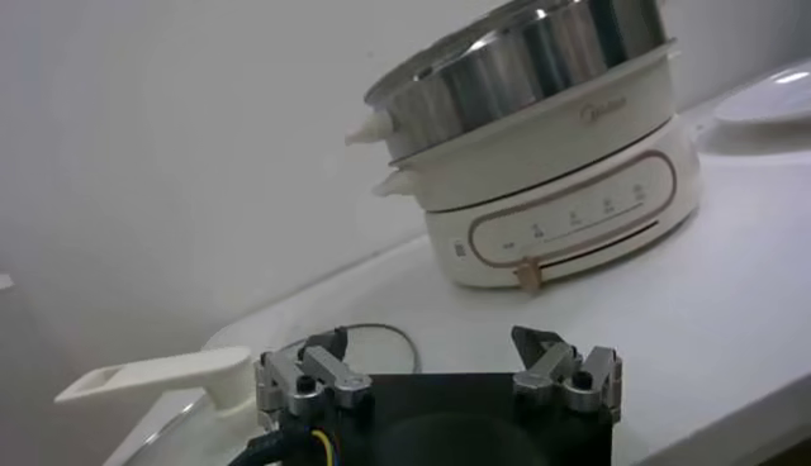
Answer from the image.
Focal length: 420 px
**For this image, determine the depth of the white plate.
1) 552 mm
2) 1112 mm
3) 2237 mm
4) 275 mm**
1

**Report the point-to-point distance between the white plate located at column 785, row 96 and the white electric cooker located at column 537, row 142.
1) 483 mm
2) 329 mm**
1

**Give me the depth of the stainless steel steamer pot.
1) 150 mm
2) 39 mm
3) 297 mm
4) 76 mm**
3

